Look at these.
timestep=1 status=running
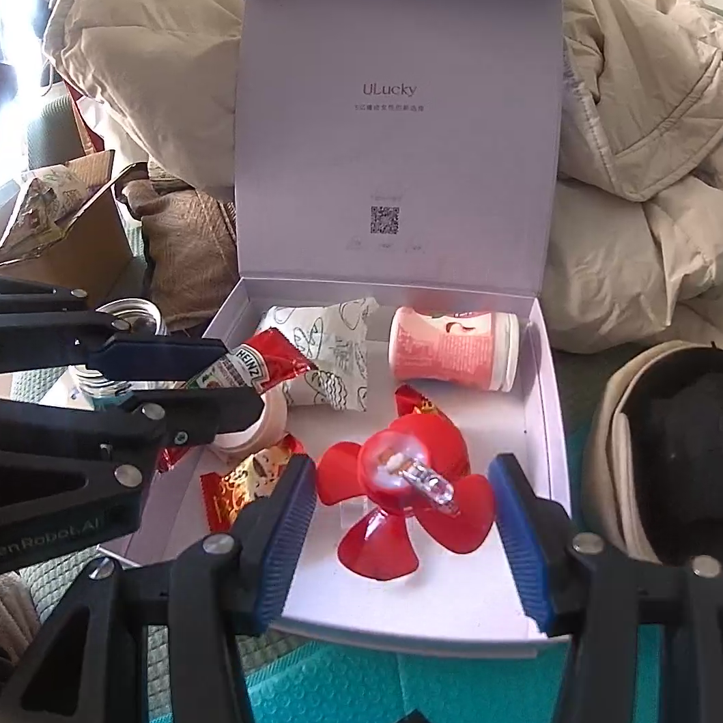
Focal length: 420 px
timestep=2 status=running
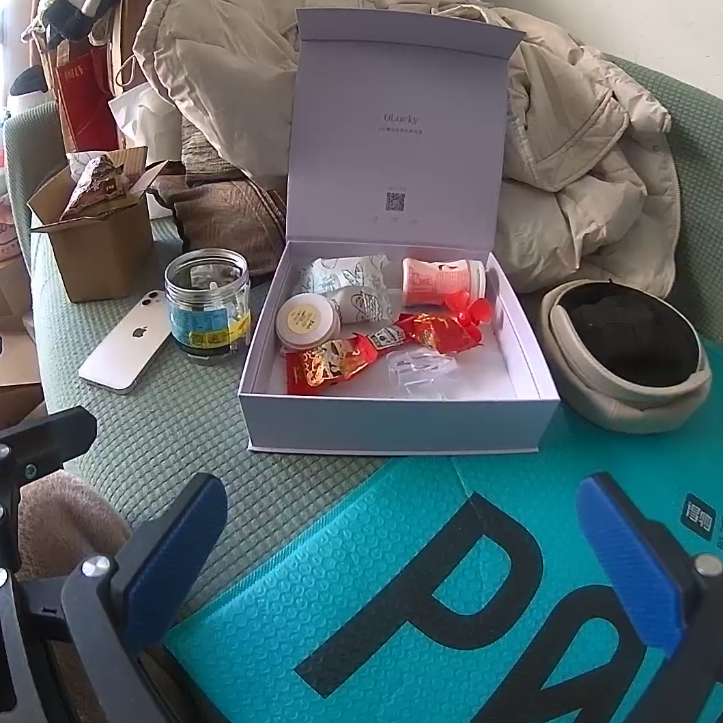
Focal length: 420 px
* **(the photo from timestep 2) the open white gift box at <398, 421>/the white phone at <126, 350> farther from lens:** the white phone
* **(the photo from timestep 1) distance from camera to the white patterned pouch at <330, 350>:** 0.260m
